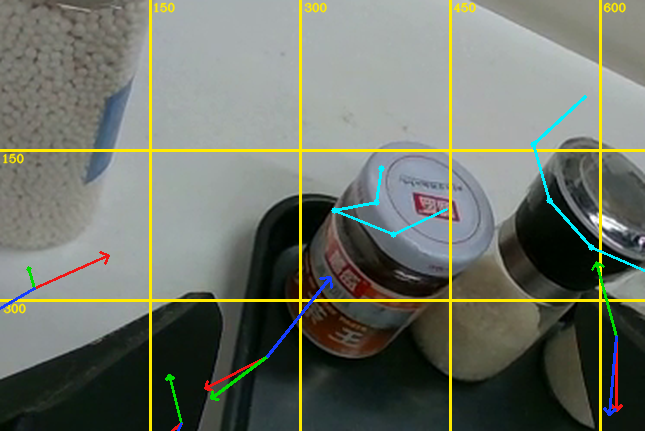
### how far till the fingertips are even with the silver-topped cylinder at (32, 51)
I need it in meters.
0.09

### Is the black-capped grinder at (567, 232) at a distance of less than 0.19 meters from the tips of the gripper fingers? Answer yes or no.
yes

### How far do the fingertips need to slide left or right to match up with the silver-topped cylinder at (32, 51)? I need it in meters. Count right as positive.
-0.11

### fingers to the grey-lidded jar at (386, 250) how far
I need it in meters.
0.11

